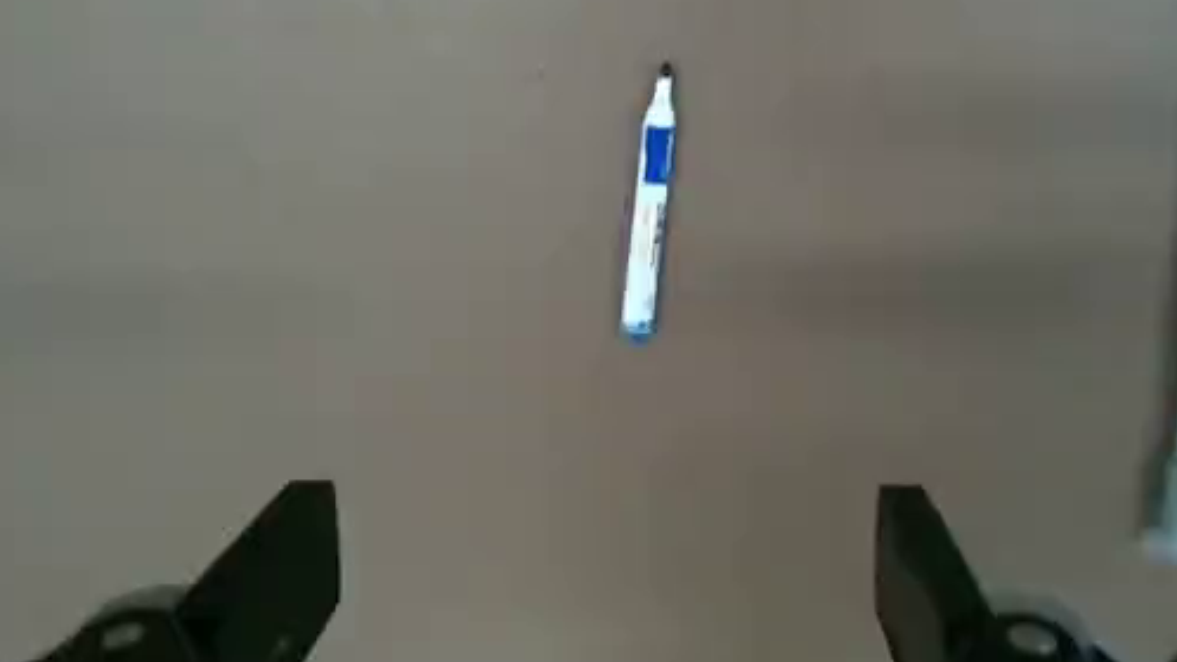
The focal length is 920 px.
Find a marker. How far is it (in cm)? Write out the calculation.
Pixel: (660, 126)
Edge pixels: (635, 339), (665, 64)
Size in pixels = sqrt((665 - 635)^2 + (339 - 64)^2) = 277 px
Real size: about 13.6 cm
Depth = focal length * real size / size in pixels = 920 * 13.6 / 277 = 45.2 cm
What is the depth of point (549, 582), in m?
0.491
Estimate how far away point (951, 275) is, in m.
0.459
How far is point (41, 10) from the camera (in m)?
0.447
